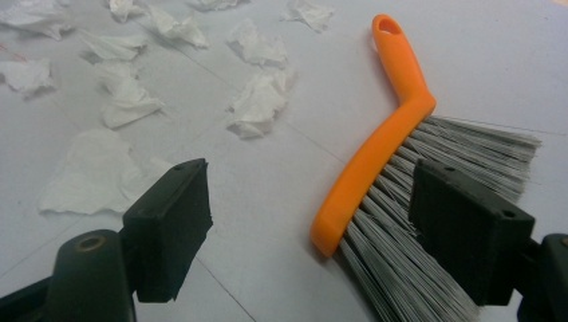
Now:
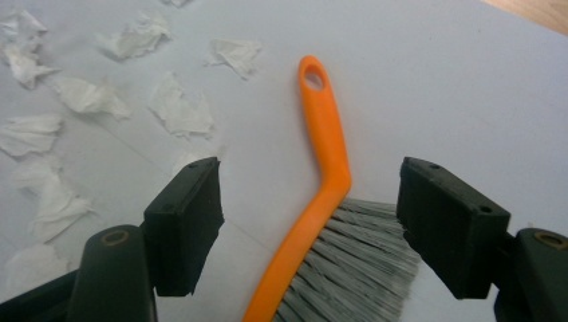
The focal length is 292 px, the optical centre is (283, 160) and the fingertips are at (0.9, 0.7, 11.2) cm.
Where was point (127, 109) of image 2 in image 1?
[207, 42]
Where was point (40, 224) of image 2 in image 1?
[113, 107]
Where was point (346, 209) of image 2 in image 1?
[431, 124]
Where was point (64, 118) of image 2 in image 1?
[148, 44]
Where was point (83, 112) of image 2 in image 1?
[168, 34]
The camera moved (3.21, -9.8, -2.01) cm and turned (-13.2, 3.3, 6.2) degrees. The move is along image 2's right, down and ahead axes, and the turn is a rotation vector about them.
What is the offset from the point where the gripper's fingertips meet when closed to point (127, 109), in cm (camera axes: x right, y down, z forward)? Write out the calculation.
In image 1: (207, 42)
Lens distortion: small
Without the rotation = (207, 42) rotated by (13.2, -3.3, -6.2) degrees = (159, -37)
Parallax in y = -37 - 109 = -146 px
Pixels from centre = -37 - 160 = -197 px
Depth = (focal length * move down - pixels from centre * move ahead) / parallax = (292 * (-9.8) - (-197) * (-2.01)) / (-146) = (-2861.6 - 395.97) / (-146) = -3257.57 / (-146) = 22.3 cm
Right of the camera = (x - centre x) * depth / focal length = (127 - 283) * 22.3 / 292 = -11.9 cm
Down from the camera = (y - centre y) * depth / focal length = (109 - 160) * 22.3 / 292 = -3.9 cm
Offset = (right, down, depth) - fingertips = (-11.9, -3.9, 22.3) - (0.9, 0.7, 11.2) = (-12.8, -4.6, 11.1) cm
Would the fingertips close on that exact spot? no
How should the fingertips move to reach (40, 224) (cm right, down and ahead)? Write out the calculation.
In image 1: (113, 107)
Lens distortion: small
Without the rotation = (113, 107) rotated by (13.2, -3.3, -6.2) degrees = (68, 52)
Parallax in y = 52 - 224 = -172 px
Pixels from centre = 52 - 160 = -108 px
Depth = (focal length * move down - pixels from centre * move ahead) / parallax = (292 * (-9.8) - (-108) * (-2.01)) / (-172) = (-2861.6 - 217.08) / (-172) = -3078.68 / (-172) = 17.9 cm
Right of the camera = (x - centre x) * depth / focal length = (40 - 283) * 17.9 / 292 = -14.9 cm
Down from the camera = (y - centre y) * depth / focal length = (224 - 160) * 17.9 / 292 = 3.9 cm
Offset = (right, down, depth) - fingertips = (-14.9, 3.9, 17.9) - (0.9, 0.7, 11.2) = (-15.8, 3.2, 6.7) cm
Would the fingertips close on that exact spot? no
